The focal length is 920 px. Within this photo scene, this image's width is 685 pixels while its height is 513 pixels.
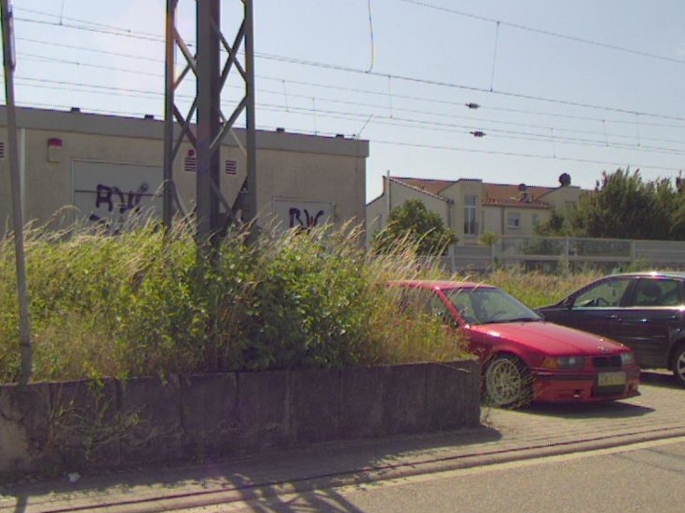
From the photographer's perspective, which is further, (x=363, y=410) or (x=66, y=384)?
(x=363, y=410)

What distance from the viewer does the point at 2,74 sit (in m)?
6.23

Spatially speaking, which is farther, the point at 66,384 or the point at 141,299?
the point at 141,299

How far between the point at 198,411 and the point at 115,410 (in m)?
0.71

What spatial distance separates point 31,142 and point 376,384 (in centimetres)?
700

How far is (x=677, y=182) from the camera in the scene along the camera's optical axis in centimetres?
6221

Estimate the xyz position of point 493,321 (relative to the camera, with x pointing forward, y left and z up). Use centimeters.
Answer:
(1069, -166, -71)

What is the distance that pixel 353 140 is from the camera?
52.3 feet

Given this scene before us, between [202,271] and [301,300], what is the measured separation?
0.90 meters

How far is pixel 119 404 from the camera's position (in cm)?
632

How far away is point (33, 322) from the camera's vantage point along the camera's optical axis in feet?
23.0

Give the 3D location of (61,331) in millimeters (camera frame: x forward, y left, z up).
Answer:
(6506, 2056, -534)

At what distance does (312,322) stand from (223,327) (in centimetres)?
73

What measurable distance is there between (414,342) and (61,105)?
6.85m

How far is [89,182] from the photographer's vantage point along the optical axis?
42.6 ft

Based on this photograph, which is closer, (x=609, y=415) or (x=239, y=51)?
(x=239, y=51)

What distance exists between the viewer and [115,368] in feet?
20.8

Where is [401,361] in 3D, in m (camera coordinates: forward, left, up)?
(8.04, -0.47, -0.87)

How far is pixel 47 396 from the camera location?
5.98 metres

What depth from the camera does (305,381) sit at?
291 inches

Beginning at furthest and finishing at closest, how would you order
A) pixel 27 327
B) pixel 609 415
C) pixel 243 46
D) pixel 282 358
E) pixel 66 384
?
pixel 609 415 → pixel 243 46 → pixel 282 358 → pixel 27 327 → pixel 66 384

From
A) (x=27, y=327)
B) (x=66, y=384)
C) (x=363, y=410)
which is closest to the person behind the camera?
(x=66, y=384)

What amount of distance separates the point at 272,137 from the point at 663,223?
151 feet
